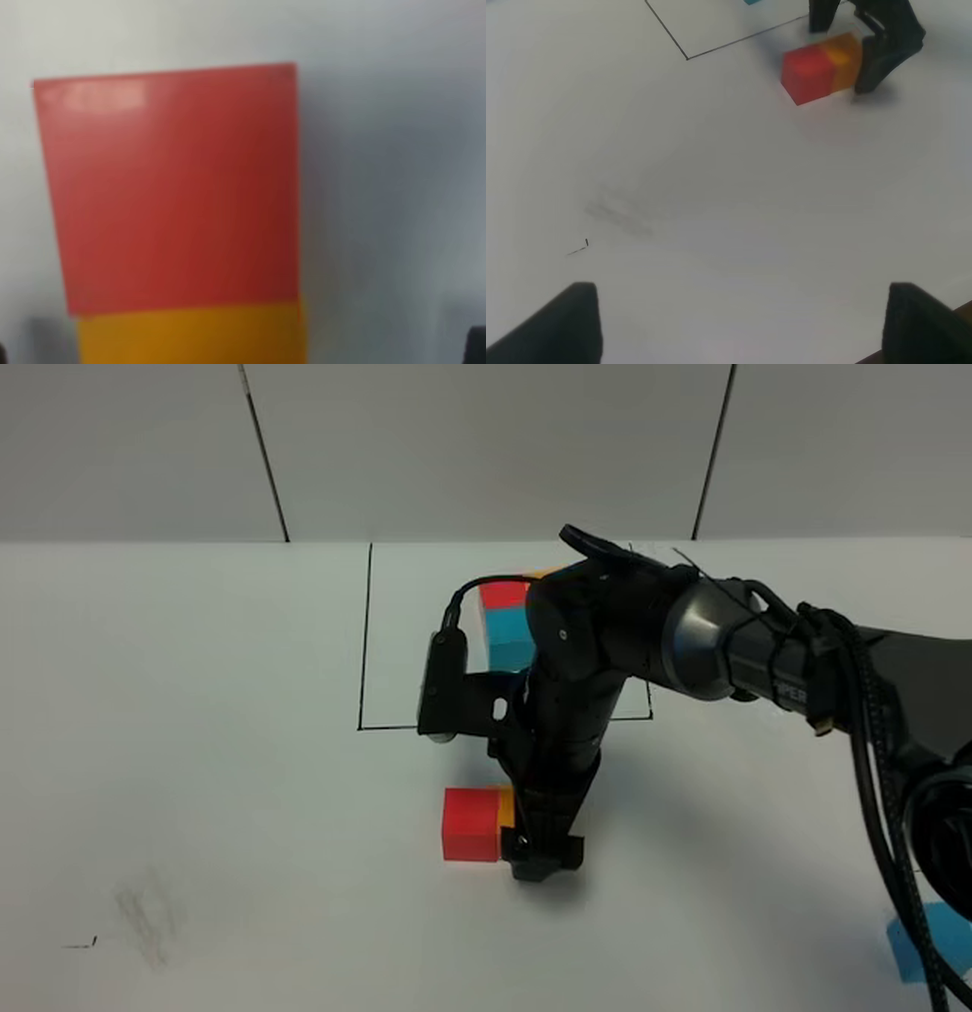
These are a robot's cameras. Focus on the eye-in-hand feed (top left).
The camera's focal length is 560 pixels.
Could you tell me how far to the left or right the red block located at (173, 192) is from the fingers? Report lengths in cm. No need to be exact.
left 1 centimeter

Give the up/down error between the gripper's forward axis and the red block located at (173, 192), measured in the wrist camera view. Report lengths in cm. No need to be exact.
up 4 centimeters

